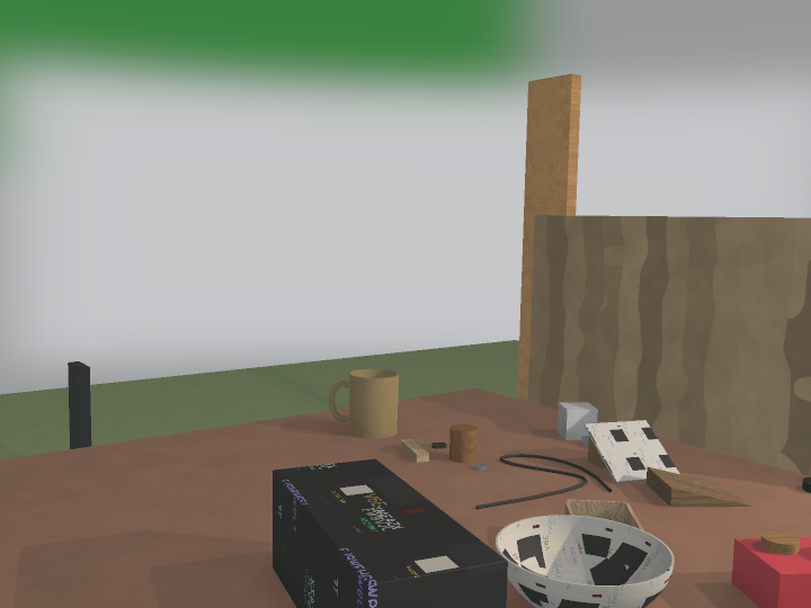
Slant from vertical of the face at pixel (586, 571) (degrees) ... 48°
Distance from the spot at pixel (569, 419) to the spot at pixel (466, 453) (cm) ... 21 cm
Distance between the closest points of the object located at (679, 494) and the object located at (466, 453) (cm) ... 23 cm
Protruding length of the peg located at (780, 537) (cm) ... 1 cm
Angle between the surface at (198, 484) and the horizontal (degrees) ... 0°
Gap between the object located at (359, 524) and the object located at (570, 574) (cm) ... 5 cm
